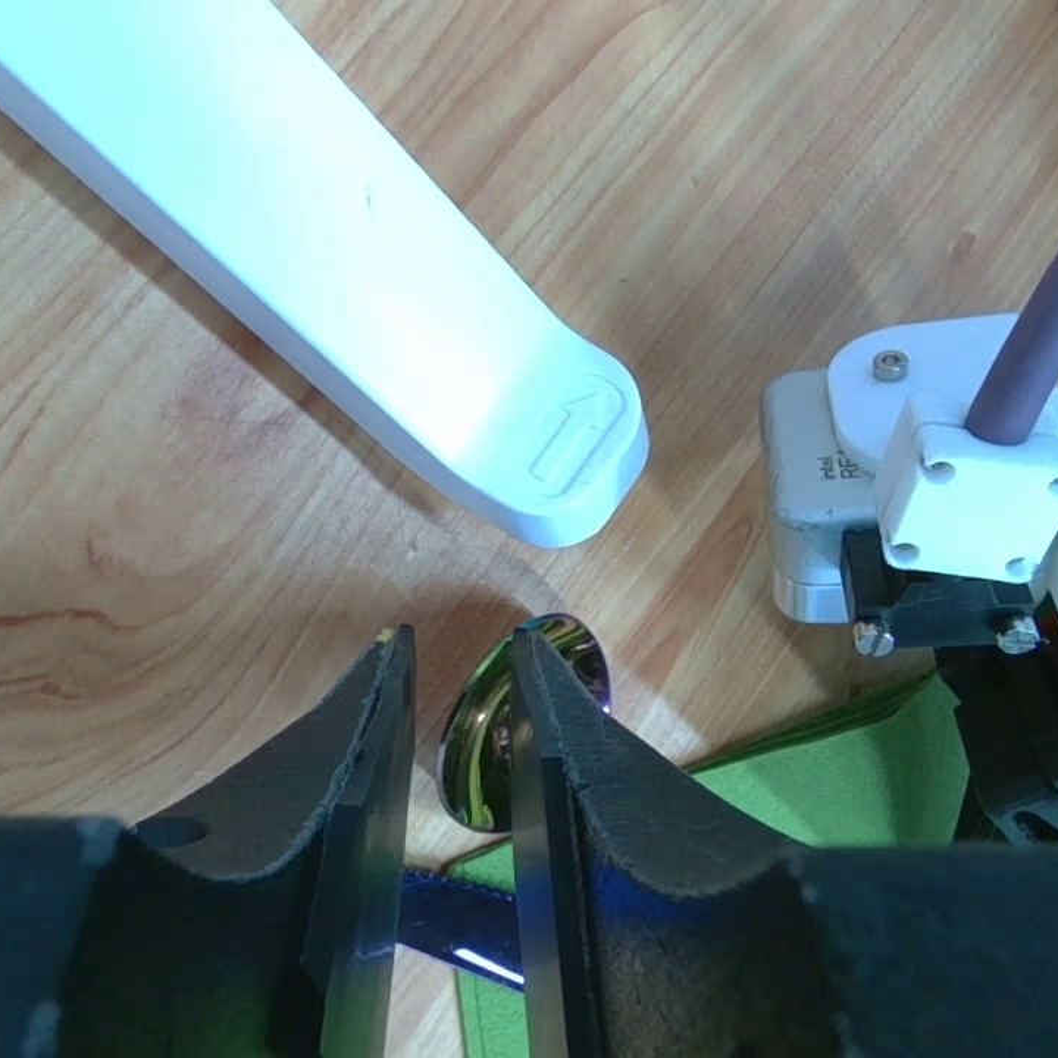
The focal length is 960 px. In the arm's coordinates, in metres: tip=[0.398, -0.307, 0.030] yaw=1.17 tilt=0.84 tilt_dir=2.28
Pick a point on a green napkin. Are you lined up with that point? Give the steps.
Green napkin: pixel (854, 781)
Going straight down, the gripper lands at: (417, 635)
Gap right in the image ≈ 0.111 m
Gap up in the image ≈ -0.047 m
Image right, in the arm's axes = (cos(yaw), sin(yaw)) = (cos(1.17), sin(1.17)) = (0.390, 0.921)
Image up, in the arm's axes = (-sin(yaw), cos(yaw)) = (-0.921, 0.390)
Move = gap right × image right + gap up × image up = 0.111 × (0.390, 0.921) + (-0.047) × (-0.921, 0.390) = (0.087, 0.084) m
Goal = tip + move = (0.398, -0.307) + (0.087, 0.084) = (0.485, -0.223) m
Distance to move = √(0.087² + 0.084²) = 0.121 m
Lined up (within 0.02 m)? 0.121 ≥ 0.02, so no
